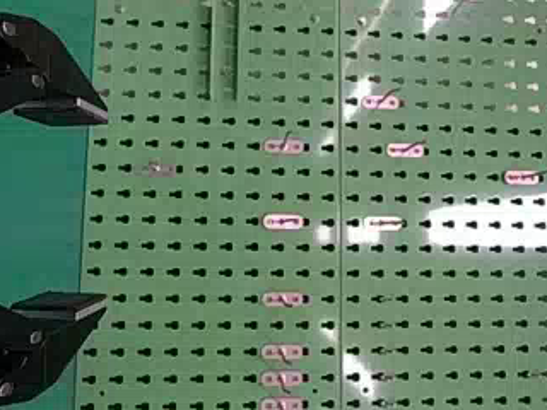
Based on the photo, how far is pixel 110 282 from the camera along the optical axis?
0.763 metres

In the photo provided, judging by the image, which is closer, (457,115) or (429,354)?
(429,354)

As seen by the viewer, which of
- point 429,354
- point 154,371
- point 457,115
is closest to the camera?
point 154,371

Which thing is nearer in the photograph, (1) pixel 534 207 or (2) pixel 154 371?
(2) pixel 154 371

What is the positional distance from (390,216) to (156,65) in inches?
24.31

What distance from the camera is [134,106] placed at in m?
0.798

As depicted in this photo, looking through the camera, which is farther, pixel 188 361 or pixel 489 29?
pixel 489 29

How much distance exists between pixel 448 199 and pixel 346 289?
323mm

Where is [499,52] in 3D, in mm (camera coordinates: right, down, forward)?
(537, -363, 884)

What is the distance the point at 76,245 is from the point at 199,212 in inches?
10.50

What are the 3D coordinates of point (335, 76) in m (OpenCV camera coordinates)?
(0.142, -0.294, 0.844)

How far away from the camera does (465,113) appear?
0.864 meters

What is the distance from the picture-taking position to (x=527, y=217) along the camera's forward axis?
2.807 ft

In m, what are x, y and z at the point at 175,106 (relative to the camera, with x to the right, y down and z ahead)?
(-0.216, -0.216, 0.806)

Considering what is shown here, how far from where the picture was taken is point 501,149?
0.864 metres

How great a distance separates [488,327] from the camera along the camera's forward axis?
82.6cm

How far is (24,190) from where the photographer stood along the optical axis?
2.483ft

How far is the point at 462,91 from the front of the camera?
868 millimetres

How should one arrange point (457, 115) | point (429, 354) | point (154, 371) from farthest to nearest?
point (457, 115) > point (429, 354) > point (154, 371)

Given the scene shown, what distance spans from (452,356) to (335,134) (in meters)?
0.553

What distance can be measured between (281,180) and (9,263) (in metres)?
0.594

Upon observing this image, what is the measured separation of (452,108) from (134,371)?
2.990 feet

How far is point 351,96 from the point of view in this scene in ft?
2.770
